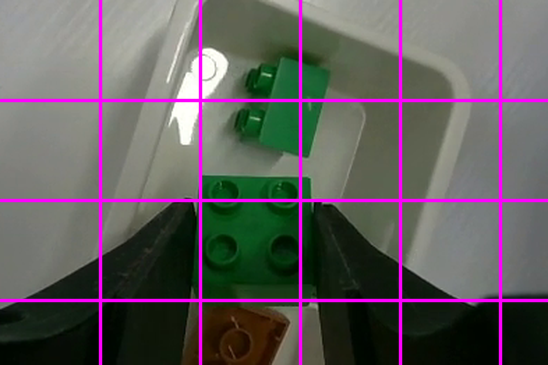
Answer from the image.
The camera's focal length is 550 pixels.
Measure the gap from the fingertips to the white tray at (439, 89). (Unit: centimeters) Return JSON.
{"answer_cm": 7.4}
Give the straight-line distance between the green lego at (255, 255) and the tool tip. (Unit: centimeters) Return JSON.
{"answer_cm": 1.6}
